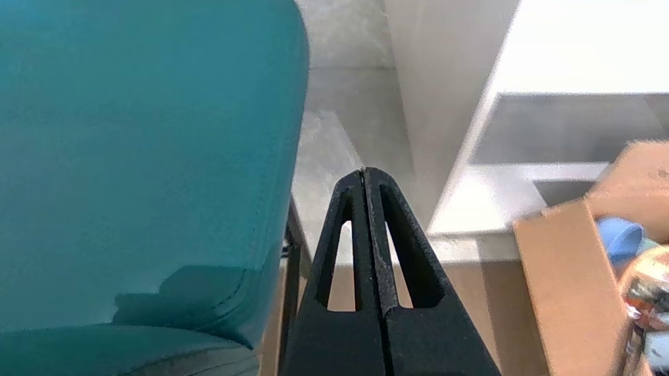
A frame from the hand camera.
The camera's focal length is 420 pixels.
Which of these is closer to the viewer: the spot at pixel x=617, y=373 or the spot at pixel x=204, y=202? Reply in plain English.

I'd say the spot at pixel x=204, y=202.

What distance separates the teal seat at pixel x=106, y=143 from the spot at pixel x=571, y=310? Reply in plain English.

I'd say 69.8 cm.

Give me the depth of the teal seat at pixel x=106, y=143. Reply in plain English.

22.9 cm from the camera.

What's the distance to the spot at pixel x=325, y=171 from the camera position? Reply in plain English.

Depth: 97.1 cm.

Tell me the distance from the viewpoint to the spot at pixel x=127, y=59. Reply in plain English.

25.7 cm, roughly.

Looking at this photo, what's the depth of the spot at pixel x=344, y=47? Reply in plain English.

That's 124.5 cm.

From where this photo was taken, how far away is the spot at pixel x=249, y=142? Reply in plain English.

Somewhere near 23.5 cm.

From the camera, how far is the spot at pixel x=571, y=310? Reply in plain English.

It's about 66.5 cm away.

